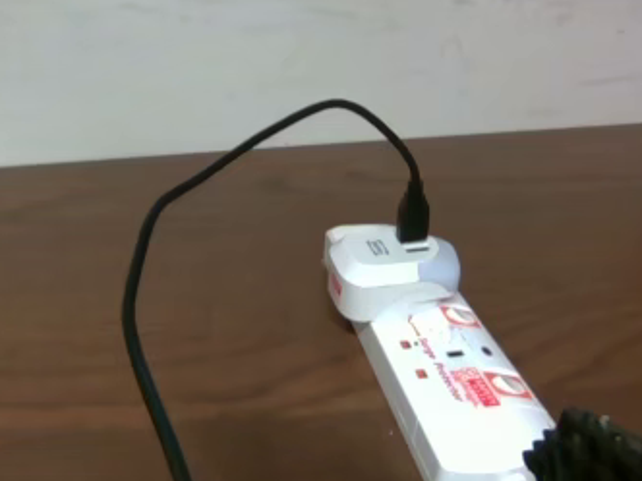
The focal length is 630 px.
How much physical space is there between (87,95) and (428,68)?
0.326 meters

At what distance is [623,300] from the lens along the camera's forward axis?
43.0 centimetres

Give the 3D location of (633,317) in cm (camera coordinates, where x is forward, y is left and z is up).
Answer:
(41.4, -18.6, -4.7)

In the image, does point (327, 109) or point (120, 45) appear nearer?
point (120, 45)

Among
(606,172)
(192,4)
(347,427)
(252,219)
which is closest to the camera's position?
(347,427)

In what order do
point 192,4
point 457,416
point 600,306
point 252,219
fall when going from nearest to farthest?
point 457,416
point 600,306
point 252,219
point 192,4

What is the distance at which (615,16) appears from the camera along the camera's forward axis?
647mm

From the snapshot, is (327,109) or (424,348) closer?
(424,348)

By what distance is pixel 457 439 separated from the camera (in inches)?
11.27

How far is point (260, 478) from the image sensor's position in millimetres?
287

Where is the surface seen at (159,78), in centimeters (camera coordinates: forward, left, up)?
(56.9, 15.1, 15.1)

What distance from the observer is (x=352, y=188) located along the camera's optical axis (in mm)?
549

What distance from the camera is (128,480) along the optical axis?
279mm

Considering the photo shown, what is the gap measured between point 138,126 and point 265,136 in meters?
0.125

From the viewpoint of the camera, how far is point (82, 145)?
1.907 feet

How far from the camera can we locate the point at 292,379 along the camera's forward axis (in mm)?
344

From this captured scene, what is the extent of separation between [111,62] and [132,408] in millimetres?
355

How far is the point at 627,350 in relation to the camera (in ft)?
1.272

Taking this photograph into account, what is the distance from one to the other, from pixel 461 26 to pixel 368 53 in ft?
0.293

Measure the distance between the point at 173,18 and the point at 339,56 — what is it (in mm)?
159

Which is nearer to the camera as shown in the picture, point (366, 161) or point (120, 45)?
point (120, 45)

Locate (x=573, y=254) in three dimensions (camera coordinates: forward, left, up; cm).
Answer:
(47.6, -17.4, -1.0)

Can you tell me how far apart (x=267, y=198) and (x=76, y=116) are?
20.5 centimetres
